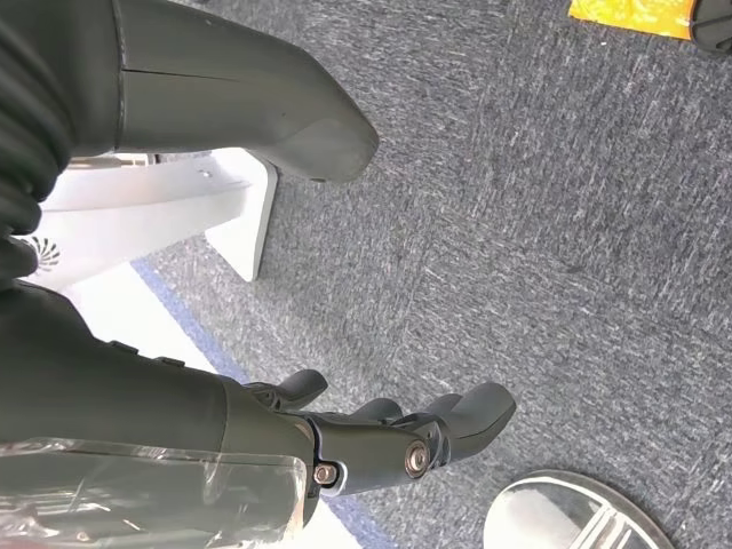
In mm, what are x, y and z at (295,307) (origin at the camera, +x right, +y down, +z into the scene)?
(-168, 78, 1181)

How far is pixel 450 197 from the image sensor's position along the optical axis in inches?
32.45

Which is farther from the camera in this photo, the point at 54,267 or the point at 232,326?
the point at 232,326

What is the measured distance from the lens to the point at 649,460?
64.5cm

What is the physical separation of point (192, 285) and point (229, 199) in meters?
0.504

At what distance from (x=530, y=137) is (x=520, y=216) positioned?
0.376ft

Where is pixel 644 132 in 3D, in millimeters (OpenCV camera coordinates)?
(346, -177, 603)

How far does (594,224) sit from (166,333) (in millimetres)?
1475

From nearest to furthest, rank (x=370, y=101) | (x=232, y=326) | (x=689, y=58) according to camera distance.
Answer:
(x=689, y=58) → (x=370, y=101) → (x=232, y=326)

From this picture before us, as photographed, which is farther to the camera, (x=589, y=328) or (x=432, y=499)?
(x=432, y=499)

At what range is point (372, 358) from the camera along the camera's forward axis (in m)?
1.016

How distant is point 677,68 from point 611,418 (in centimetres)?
45.7

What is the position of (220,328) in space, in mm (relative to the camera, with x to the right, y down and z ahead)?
(-436, 163, 1478)

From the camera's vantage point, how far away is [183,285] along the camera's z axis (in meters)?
1.623

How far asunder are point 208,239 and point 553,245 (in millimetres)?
981

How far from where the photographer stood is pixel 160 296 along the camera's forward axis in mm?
1774

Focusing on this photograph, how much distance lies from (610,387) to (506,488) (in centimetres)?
24.6

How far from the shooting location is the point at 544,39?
67.7cm

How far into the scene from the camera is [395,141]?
89.6 centimetres

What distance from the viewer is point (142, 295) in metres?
1.868

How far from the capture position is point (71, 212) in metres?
0.932

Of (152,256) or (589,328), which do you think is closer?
(589,328)

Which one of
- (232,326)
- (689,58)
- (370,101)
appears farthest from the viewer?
(232,326)
